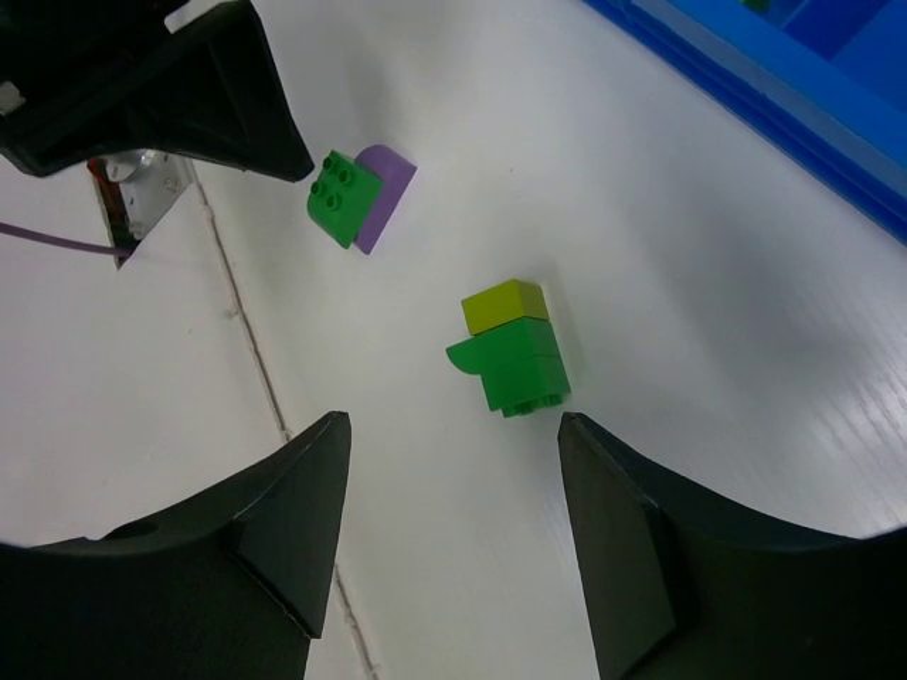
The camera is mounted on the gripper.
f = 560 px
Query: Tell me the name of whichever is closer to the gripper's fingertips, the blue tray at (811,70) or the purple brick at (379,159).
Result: the blue tray
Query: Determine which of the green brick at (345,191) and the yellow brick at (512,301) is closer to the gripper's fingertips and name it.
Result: the yellow brick
